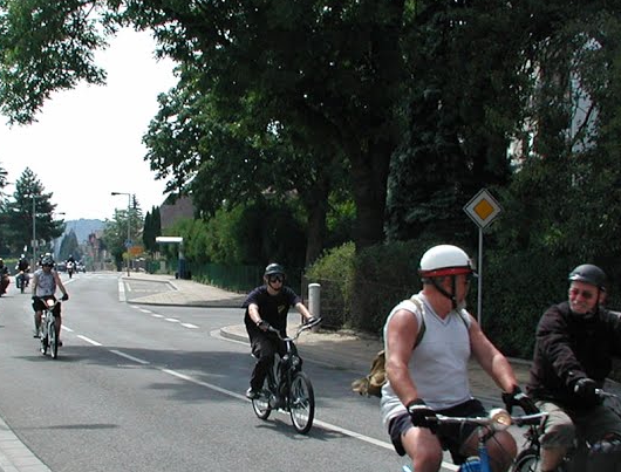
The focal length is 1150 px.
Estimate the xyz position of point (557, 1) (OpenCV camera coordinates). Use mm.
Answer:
(4087, -3887, 19726)

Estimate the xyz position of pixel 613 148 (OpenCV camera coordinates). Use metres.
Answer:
(4.17, -1.20, 16.32)

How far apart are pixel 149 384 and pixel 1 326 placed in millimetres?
14852

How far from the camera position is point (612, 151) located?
16.3 meters

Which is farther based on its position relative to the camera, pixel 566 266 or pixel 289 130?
pixel 289 130

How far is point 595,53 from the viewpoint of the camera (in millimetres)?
17968

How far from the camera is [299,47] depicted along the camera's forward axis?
23162 millimetres

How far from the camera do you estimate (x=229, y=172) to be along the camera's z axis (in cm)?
5089

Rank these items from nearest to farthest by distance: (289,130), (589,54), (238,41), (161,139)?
(589,54), (238,41), (289,130), (161,139)

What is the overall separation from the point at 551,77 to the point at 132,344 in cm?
1084

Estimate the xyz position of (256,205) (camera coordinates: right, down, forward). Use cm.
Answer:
(-279, -154, 5866)

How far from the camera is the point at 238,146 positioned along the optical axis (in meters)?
50.4

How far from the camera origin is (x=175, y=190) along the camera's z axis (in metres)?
59.4

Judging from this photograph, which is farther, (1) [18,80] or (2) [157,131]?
(2) [157,131]

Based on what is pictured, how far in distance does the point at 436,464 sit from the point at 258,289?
24.9 feet

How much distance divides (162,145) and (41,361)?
38.4m

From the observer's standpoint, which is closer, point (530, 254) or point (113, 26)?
point (530, 254)

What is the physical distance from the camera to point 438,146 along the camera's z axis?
28.8m

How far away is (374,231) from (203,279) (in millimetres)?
51562

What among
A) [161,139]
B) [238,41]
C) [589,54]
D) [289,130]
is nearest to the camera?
[589,54]

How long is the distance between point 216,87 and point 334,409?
12373 millimetres

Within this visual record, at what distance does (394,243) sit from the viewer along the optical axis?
25.9 meters

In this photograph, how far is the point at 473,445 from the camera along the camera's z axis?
5.46 metres
